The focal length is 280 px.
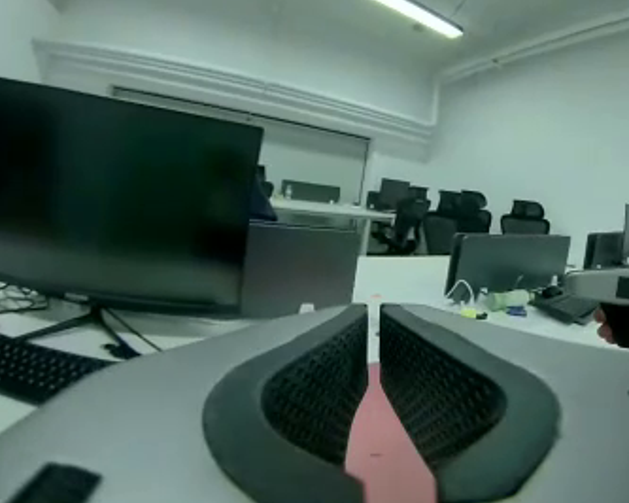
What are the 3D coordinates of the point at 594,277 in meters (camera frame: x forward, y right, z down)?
(0.197, 0.255, 0.044)

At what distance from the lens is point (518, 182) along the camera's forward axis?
102.82 inches

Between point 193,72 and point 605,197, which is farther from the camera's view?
point 193,72

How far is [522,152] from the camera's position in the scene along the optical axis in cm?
250.0

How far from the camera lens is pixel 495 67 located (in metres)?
2.61

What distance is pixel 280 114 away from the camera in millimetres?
3491

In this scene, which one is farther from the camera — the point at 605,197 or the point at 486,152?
the point at 486,152

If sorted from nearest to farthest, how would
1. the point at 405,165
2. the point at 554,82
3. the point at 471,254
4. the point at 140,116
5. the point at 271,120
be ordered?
the point at 140,116
the point at 471,254
the point at 554,82
the point at 271,120
the point at 405,165

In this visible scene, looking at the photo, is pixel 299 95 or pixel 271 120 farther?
pixel 271 120

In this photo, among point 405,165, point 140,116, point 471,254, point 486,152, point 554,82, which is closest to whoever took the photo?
point 140,116

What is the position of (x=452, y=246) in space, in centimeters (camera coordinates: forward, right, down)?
(92.8, 47.3, 0.1)

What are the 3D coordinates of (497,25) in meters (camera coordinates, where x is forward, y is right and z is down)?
(2.261, 2.210, -2.683)

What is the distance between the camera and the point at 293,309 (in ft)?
2.54

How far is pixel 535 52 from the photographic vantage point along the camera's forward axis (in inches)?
73.76

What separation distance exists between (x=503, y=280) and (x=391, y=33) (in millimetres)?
3808

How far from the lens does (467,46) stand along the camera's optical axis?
2.87 meters

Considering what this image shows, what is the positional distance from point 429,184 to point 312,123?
2.01 metres

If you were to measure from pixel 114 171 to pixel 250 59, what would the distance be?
3.42 m

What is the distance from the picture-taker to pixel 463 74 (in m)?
2.93

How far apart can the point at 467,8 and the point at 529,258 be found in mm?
3136

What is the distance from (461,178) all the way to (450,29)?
199.3 cm

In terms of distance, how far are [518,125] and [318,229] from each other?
318.2cm

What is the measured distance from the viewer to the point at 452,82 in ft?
11.02
